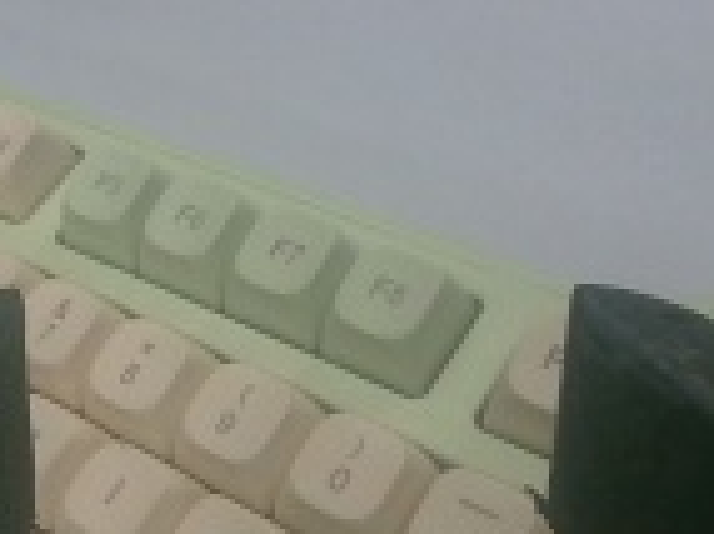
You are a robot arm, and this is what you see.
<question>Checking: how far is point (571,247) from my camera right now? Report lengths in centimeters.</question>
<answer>21.8 centimeters</answer>
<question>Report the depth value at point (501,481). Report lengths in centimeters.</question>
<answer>14.3 centimeters</answer>
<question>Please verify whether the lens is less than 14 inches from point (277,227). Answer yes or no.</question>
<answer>Yes</answer>
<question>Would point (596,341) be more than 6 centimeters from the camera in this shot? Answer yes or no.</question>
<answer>Yes</answer>
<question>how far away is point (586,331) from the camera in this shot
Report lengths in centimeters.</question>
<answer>9.9 centimeters</answer>
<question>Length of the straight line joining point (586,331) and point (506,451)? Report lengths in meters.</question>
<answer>0.059 meters</answer>
